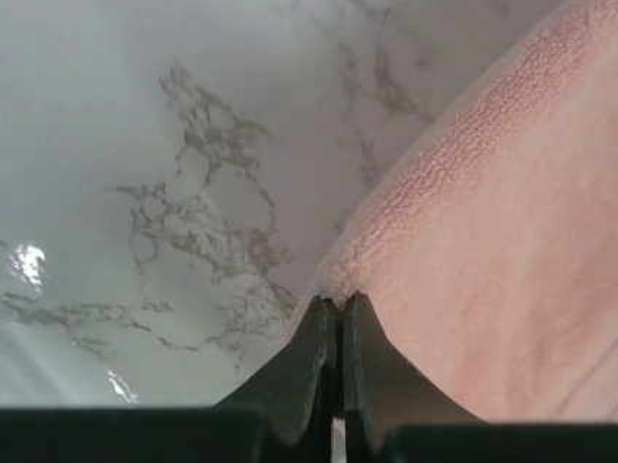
I want to know how far the towel located at (601,229) is from the camera. Answer in a sentence.
The distance between the camera and the towel located at (601,229) comes out to 0.302m.
I want to know how far the surface at (40,155) is from the camera. Answer in a sentence.
The distance between the camera and the surface at (40,155) comes out to 0.213m.
I want to know how far the surface at (334,166) is from the camera. Answer in a sentence.
The distance between the camera and the surface at (334,166) comes out to 0.254m.
I want to know how far the surface at (298,251) is from the camera. Answer in a sentence.
The distance between the camera and the surface at (298,251) comes out to 0.255m.
I want to know how far the surface at (274,111) is from the camera. Answer in a sentence.
The distance between the camera and the surface at (274,111) comes out to 0.240m.
